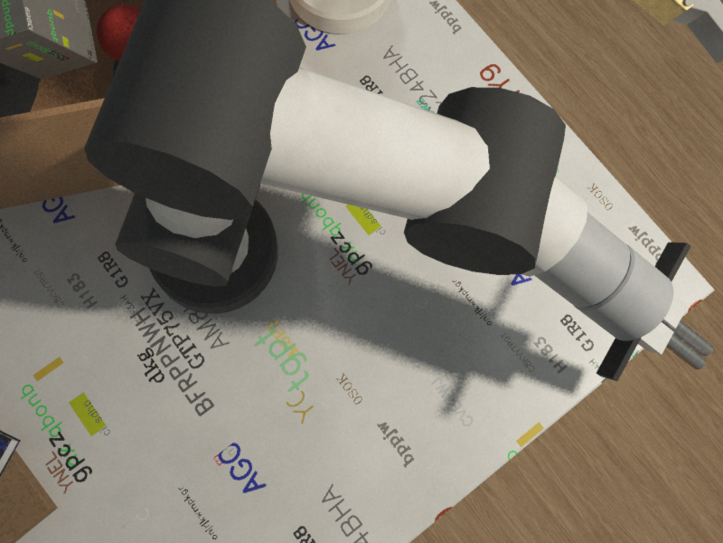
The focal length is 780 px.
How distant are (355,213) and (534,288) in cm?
20.5

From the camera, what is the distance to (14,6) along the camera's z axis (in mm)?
644

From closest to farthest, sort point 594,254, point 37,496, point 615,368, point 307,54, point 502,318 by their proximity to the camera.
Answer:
point 594,254 → point 615,368 → point 37,496 → point 502,318 → point 307,54

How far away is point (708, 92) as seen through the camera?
1.871 metres

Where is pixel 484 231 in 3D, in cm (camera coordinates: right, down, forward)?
(8.4, -2.7, 52.8)

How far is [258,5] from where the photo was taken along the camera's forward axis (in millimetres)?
435

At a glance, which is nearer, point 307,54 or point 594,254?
point 594,254

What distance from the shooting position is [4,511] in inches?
28.27

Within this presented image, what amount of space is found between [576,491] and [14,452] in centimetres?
120.4

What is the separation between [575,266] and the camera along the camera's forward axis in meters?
0.590

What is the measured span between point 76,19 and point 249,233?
0.255 metres

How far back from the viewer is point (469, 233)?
541 millimetres

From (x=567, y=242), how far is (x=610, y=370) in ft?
0.434

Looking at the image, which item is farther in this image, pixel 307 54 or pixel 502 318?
pixel 307 54

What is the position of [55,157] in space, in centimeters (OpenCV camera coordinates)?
(-29.1, -10.8, 73.8)

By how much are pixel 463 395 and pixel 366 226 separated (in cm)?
20.3

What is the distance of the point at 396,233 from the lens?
32.56 inches

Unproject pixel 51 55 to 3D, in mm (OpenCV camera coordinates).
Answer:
(-281, -195, 704)

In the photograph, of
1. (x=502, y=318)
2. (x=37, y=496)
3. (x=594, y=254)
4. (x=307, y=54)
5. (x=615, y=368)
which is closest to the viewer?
(x=594, y=254)

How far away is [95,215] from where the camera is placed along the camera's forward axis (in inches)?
32.28

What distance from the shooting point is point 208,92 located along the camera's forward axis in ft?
1.364

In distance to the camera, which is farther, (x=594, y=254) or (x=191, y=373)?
(x=191, y=373)

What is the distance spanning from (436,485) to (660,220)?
123.3 cm
